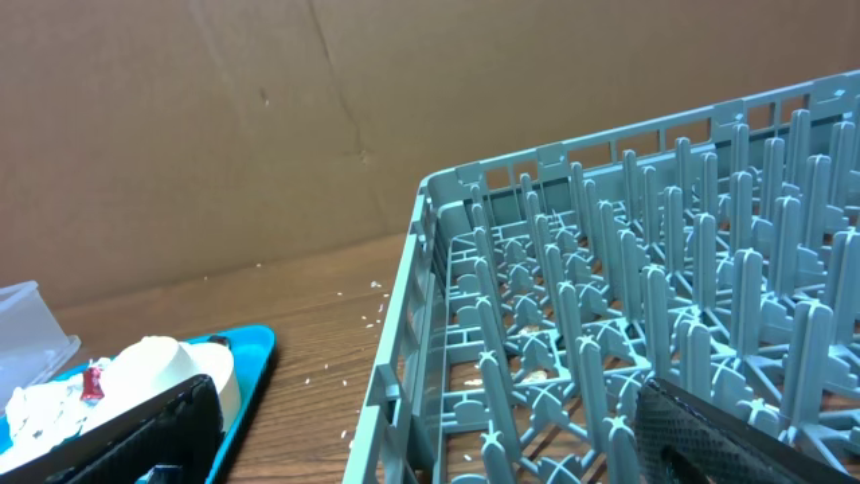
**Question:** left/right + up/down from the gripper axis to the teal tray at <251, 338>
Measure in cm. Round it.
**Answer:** 19 cm left, then 22 cm down

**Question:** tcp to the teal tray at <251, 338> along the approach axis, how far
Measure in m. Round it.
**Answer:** 0.31 m

